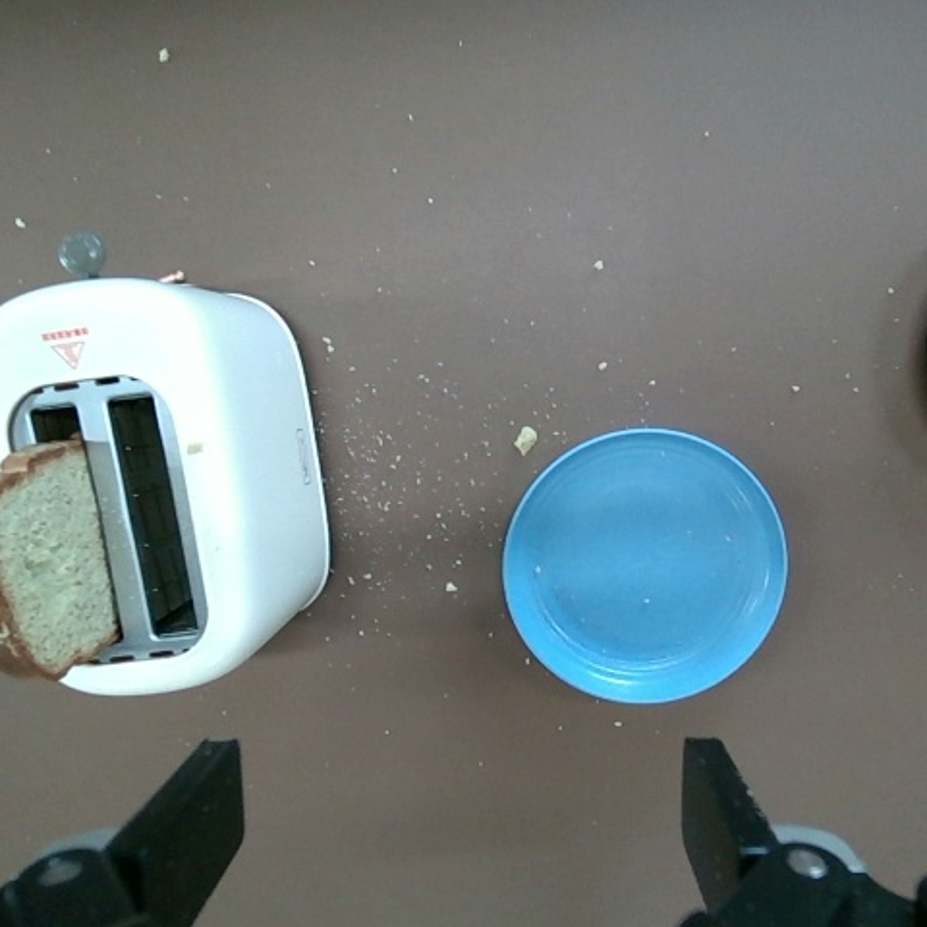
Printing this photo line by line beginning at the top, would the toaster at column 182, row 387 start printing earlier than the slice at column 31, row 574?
Yes

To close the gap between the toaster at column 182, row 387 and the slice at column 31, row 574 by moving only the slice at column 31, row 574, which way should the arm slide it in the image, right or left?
Right

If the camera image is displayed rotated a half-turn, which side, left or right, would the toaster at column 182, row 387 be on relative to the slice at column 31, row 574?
Left

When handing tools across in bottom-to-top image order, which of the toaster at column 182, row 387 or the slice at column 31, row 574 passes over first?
The slice

